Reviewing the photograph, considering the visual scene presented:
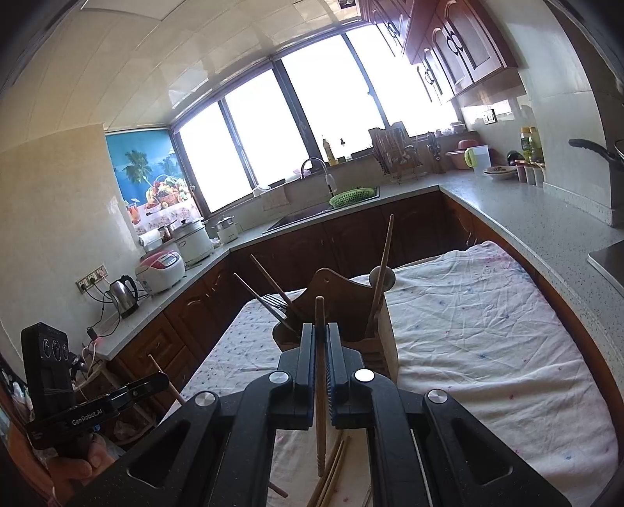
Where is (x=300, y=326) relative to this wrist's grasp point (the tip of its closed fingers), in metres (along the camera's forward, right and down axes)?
(0.210, -0.025, 0.048)

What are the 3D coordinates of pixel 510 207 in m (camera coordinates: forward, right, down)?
(0.541, 0.590, -0.184)

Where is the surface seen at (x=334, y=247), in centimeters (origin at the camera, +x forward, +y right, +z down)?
(143.5, 10.1, -12.0)

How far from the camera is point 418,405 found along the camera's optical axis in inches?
2.65

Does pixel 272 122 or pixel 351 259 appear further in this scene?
pixel 272 122

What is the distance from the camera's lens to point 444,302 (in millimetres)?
419

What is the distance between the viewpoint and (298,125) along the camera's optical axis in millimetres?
1799

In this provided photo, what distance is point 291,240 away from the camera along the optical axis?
1.481 metres

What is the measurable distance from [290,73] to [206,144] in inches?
43.62

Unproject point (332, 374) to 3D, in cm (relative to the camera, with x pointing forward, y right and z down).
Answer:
(8.2, 0.6, 3.9)

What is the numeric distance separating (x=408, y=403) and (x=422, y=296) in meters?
0.444

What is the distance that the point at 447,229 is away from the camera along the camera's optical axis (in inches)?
47.26

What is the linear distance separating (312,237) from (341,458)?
1.282m

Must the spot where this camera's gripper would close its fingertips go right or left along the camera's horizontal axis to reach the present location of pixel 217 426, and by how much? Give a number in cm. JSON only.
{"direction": "left", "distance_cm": 3.3}

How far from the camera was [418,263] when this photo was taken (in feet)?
1.934

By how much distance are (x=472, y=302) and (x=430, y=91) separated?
63.95 inches

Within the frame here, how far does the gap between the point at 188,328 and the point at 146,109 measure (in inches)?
77.64

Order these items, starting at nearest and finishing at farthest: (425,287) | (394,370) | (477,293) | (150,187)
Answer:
(394,370)
(477,293)
(425,287)
(150,187)

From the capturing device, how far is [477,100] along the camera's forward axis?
3.340 ft

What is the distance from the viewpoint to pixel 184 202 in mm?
2110

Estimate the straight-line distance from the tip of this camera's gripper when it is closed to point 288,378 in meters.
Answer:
0.053

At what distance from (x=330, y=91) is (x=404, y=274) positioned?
5.982 ft

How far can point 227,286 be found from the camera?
1546mm

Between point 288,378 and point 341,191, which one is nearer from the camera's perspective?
point 288,378

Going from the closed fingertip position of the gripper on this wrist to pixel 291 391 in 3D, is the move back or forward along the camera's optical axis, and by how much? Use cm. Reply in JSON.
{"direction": "back", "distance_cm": 5.3}

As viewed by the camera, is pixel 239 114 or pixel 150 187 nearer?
pixel 150 187

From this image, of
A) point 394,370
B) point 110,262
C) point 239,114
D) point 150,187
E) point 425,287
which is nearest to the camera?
point 394,370
